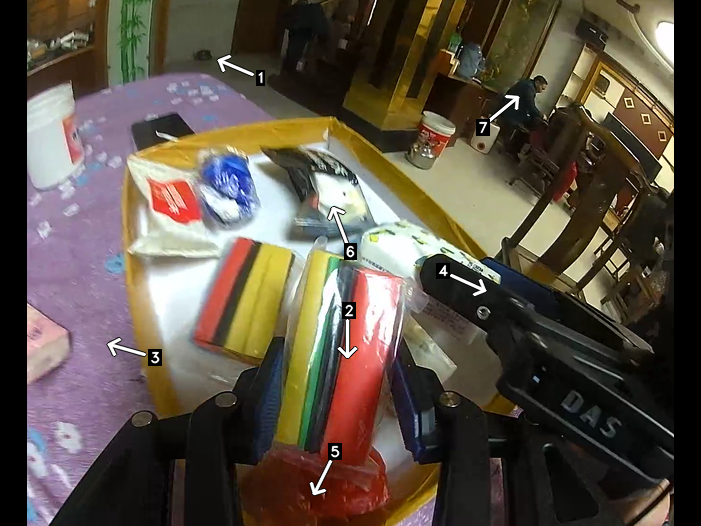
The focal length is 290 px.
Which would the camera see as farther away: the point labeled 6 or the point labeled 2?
That would be the point labeled 6.

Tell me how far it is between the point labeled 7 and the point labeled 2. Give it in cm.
roughly 362.7 cm

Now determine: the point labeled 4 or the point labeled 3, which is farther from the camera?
I think the point labeled 3.

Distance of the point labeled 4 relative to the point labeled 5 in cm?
I get 10.6 cm.

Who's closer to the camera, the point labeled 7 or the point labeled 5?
Closer: the point labeled 5

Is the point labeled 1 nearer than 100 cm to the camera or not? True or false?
False.

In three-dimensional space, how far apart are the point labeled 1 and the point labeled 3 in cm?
It's about 470.7 cm.

